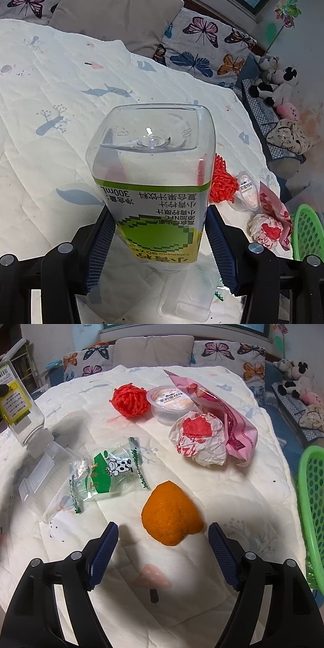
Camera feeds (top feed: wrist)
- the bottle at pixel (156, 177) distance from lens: 0.079 m
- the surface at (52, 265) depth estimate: 0.065 m
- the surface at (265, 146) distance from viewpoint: 1.105 m
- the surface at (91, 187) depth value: 0.231 m
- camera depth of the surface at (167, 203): 0.088 m
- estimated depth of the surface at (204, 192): 0.083 m
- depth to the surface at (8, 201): 0.171 m
